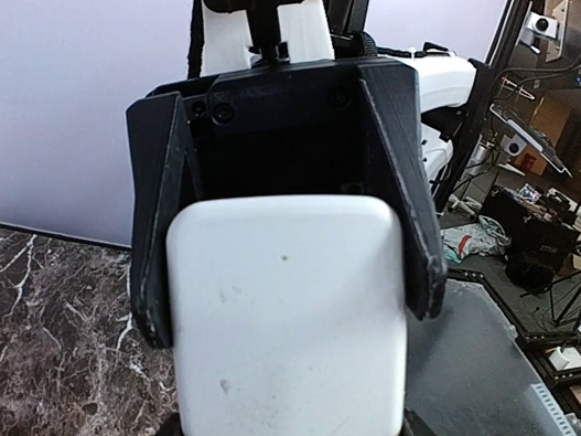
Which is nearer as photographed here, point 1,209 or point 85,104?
point 85,104

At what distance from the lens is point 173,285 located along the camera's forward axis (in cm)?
7.9

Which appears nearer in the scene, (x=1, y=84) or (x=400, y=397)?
(x=400, y=397)

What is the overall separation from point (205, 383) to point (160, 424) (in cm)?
33.8

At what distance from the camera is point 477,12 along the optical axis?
53.5cm

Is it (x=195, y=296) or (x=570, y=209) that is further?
(x=570, y=209)

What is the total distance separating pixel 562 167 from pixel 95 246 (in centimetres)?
79.3

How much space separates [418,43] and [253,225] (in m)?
0.60

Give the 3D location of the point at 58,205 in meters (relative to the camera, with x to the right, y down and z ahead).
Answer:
(-0.403, -0.024, 0.575)

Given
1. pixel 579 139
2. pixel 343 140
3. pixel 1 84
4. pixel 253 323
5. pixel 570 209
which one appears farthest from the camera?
pixel 579 139

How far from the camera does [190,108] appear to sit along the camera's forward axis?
124mm

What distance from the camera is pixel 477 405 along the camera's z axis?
1.589 feet

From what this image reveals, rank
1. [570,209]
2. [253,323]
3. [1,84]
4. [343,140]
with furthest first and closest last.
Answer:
1. [570,209]
2. [1,84]
3. [343,140]
4. [253,323]

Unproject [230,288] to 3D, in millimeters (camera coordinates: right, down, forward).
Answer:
(-12, 15, 78)

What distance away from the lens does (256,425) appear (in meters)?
0.08

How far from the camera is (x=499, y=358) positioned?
0.60m

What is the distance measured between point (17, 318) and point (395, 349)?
1.585 ft

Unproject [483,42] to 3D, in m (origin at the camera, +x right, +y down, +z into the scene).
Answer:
(0.340, -0.310, 0.561)

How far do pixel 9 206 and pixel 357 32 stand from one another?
2.152ft

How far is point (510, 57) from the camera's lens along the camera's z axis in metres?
0.56

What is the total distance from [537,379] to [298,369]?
2.419 ft

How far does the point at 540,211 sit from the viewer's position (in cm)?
298.5

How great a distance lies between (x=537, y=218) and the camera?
2.83 meters
